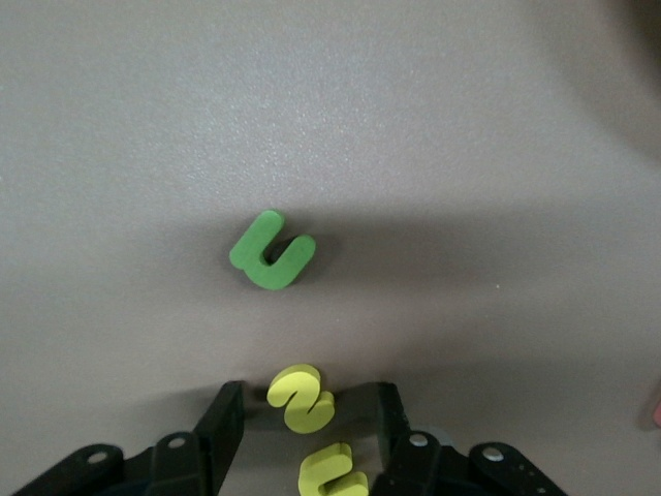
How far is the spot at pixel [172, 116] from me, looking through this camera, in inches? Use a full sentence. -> In this image, the depth of the spot at pixel [172, 116] is roughly 5.4 in.
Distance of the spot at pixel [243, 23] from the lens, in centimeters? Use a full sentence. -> The distance between the lens and the spot at pixel [243, 23] is 13.4 cm.
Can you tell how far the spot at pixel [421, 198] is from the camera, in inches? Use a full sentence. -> The estimated depth of the spot at pixel [421, 198] from the camera is 5.6 in.
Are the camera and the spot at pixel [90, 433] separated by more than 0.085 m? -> yes
